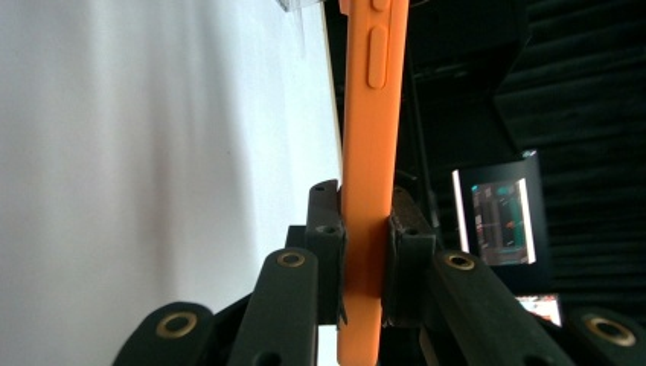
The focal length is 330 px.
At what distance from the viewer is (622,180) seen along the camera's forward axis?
1.361 meters

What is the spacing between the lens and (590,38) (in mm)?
1355

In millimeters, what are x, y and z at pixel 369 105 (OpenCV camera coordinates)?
(11, -17, 74)

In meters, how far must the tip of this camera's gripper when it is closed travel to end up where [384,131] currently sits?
0.041

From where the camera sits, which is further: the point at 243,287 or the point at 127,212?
the point at 243,287

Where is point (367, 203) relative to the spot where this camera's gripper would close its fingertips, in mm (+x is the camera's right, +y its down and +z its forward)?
(2, -2, -32)

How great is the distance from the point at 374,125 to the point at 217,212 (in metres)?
0.142

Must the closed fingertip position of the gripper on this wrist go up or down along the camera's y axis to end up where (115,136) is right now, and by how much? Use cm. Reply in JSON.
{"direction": "up", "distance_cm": 2.6}

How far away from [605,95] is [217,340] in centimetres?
179.9

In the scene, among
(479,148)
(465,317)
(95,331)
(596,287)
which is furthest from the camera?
(596,287)

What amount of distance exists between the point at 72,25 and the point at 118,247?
87 mm

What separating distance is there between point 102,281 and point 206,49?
14.4 cm

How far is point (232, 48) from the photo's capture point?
0.234 metres

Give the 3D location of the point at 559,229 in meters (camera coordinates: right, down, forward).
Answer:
(1.033, 0.203, 1.431)

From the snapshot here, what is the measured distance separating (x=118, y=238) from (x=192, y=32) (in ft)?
0.415

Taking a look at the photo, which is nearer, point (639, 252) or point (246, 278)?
point (246, 278)

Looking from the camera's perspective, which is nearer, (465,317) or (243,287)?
(465,317)

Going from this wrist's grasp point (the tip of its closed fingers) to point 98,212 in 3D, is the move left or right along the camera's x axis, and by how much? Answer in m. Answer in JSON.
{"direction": "left", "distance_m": 0.094}

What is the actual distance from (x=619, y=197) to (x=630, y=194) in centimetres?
3.8

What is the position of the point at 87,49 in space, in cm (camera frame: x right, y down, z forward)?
(-9.2, -5.2, 12.9)

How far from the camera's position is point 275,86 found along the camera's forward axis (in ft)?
0.966

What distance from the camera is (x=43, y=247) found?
4.17 inches

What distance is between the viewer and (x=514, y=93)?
1.445m

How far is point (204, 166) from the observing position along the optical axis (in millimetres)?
188

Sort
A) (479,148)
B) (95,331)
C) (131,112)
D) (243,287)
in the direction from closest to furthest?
(95,331), (131,112), (243,287), (479,148)

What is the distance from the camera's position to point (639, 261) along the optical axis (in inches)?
53.88

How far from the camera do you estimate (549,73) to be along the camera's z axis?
1404 mm
